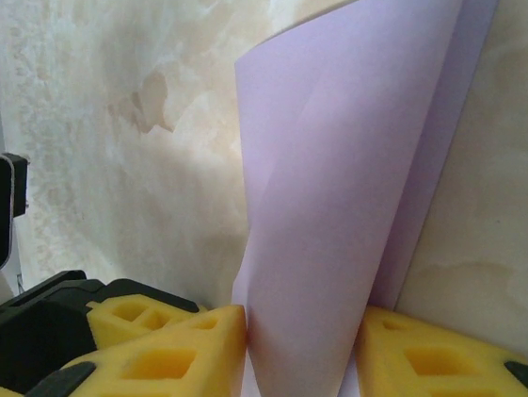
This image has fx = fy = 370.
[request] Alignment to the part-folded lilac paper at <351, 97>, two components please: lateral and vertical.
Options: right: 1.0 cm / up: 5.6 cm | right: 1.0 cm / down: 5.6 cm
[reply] right: 1.0 cm / up: 5.6 cm
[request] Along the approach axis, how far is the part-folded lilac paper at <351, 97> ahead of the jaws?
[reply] 0.5 cm
